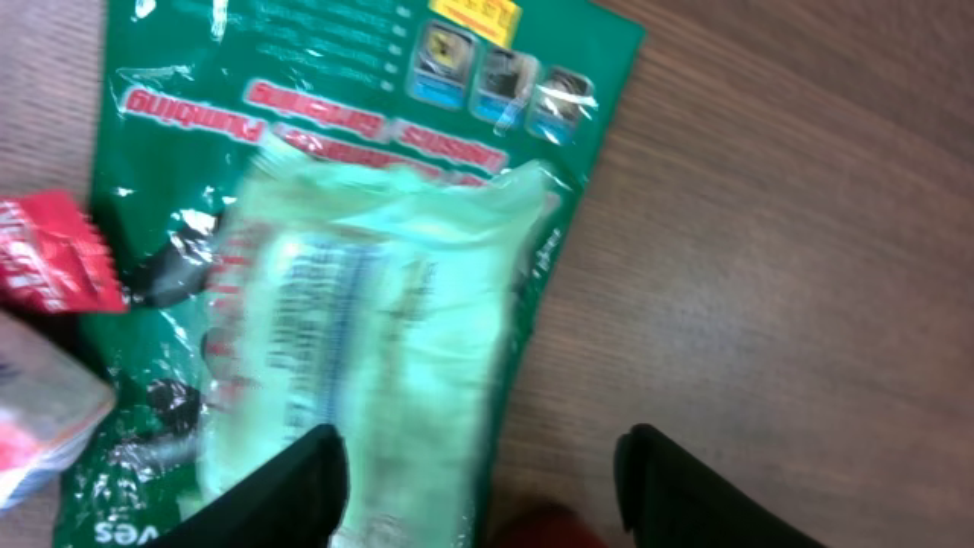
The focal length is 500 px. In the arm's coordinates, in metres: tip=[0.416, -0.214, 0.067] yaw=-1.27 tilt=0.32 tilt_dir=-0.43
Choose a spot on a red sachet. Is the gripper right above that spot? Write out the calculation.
Red sachet: at (58, 279)
Where the gripper would land: (447, 354)
Error right in the image ≈ -0.097 m
Error up in the image ≈ 0.026 m
Image right, in the arm's axes = (cos(yaw), sin(yaw)) = (cos(-1.27), sin(-1.27)) = (0.296, -0.955)
Image up, in the arm's axes = (-sin(yaw), cos(yaw)) = (0.955, 0.296)
Move = error right · image right + error up · image up = -0.097 · (0.296, -0.955) + 0.026 · (0.955, 0.296) = (-0.004, 0.100) m
Goal = tip + move = (0.416, -0.214) + (-0.004, 0.100) = (0.412, -0.114) m
Distance to move = √((-0.004)² + 0.100²) = 0.100 m
Lined up (within 0.02 m)? 0.100 ≥ 0.02, so no
